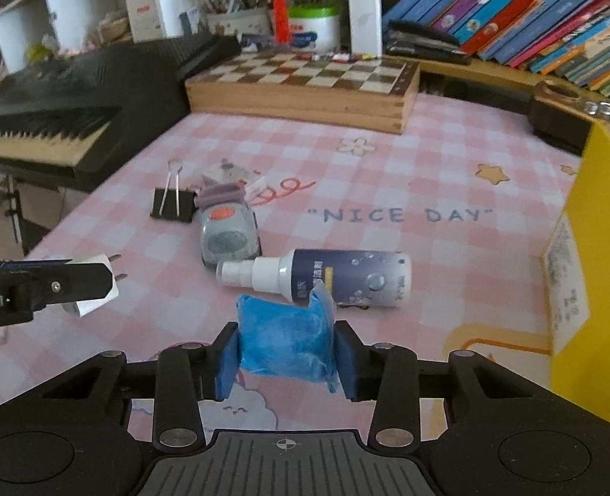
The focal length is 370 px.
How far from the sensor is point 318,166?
13.78 inches

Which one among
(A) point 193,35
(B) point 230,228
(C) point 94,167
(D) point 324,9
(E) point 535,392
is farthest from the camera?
(A) point 193,35

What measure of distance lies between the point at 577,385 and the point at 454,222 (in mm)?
168

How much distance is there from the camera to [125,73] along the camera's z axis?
1.702 ft

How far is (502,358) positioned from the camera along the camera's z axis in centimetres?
19.4

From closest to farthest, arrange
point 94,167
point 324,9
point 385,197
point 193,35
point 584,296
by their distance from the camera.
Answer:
point 584,296, point 385,197, point 94,167, point 324,9, point 193,35

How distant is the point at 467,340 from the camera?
206 millimetres

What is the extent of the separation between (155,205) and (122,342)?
13.3 centimetres

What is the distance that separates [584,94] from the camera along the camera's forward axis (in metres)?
0.409

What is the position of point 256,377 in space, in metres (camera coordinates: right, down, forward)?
(-0.027, 0.074, 0.201)

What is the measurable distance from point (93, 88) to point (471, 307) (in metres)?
0.642

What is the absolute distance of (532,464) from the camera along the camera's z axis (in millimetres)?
43

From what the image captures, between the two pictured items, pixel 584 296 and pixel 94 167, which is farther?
pixel 94 167

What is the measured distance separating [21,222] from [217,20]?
3.050 ft

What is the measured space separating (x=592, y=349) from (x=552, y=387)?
4.6cm

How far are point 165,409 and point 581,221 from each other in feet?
0.772

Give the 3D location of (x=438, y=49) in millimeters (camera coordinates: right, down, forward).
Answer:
(202, -292, 464)

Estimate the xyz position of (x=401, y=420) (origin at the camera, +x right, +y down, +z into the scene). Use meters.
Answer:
(0.018, 0.032, 0.062)

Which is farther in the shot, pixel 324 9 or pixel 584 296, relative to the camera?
pixel 324 9

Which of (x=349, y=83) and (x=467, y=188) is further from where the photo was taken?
(x=349, y=83)

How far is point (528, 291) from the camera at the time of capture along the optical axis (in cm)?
22.6

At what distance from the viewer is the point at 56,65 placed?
67.5 centimetres

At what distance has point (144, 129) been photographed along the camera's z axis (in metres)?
0.419
